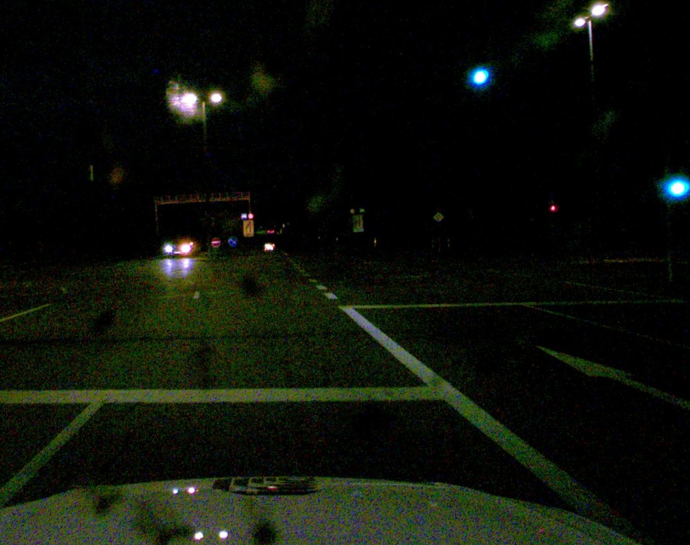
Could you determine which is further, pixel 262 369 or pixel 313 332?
pixel 313 332

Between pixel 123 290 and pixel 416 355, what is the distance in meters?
13.1

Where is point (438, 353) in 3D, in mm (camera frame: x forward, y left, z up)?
(8389, -1170, -1024)

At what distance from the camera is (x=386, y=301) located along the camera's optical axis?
48.4 feet

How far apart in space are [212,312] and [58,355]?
4909 millimetres

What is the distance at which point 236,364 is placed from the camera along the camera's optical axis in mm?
7622

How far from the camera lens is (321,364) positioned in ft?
25.1

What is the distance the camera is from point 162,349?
8.62 meters

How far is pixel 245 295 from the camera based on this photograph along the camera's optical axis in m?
16.9

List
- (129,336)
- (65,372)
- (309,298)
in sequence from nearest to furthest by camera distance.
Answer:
(65,372), (129,336), (309,298)

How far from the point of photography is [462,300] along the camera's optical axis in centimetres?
1491

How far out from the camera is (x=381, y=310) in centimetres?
1313

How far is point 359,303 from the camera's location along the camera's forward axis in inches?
566

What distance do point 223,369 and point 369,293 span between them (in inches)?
378

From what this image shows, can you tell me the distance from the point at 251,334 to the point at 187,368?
2.68 m

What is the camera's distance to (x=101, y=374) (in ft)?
22.9

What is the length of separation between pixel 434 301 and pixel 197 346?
719cm

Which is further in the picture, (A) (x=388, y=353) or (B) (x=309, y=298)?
(B) (x=309, y=298)

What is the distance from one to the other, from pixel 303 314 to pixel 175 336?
3.48 m

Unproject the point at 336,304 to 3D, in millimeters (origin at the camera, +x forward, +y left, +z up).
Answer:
(14339, 210, -701)

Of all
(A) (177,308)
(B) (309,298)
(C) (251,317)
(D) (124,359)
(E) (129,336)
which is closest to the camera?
(D) (124,359)

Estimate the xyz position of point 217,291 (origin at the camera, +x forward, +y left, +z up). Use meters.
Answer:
(18.08, 3.70, -0.56)

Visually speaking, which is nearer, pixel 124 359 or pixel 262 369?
pixel 262 369
